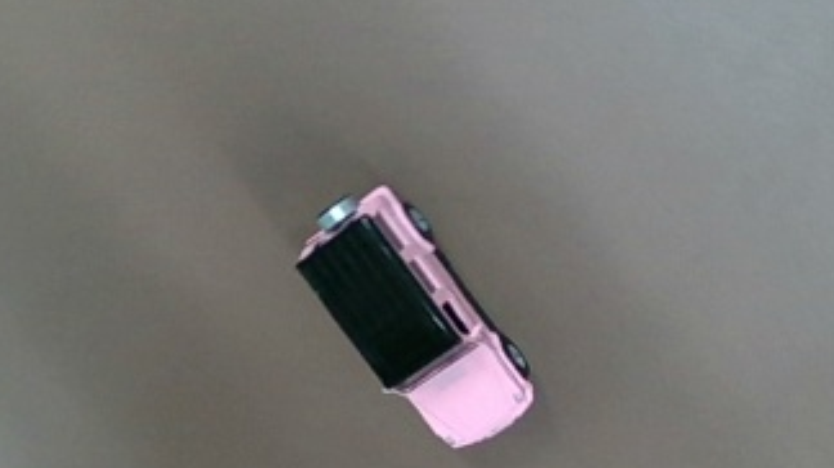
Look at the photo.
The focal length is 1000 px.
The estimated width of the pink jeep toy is 55 millimeters.
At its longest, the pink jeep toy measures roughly 127 millimeters.
